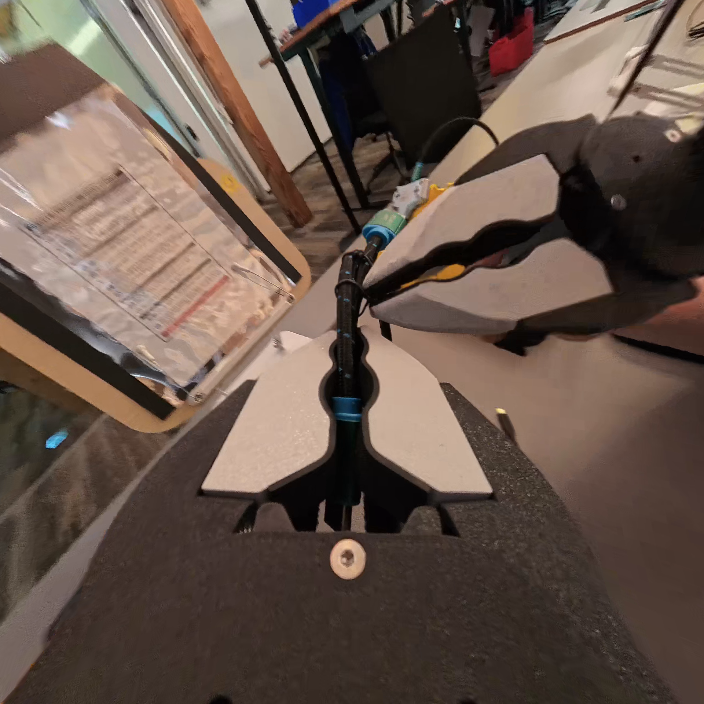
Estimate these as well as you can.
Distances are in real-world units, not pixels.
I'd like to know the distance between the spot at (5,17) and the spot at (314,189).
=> 2.842 metres
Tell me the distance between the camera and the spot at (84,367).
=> 0.346 metres
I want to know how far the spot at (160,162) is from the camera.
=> 0.375 metres
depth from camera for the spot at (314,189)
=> 3.875 metres
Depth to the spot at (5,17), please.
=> 2.444 metres
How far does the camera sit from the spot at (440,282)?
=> 0.112 metres
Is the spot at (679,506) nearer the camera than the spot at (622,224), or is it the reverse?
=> The spot at (622,224)
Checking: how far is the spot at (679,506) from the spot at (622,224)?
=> 0.278 metres
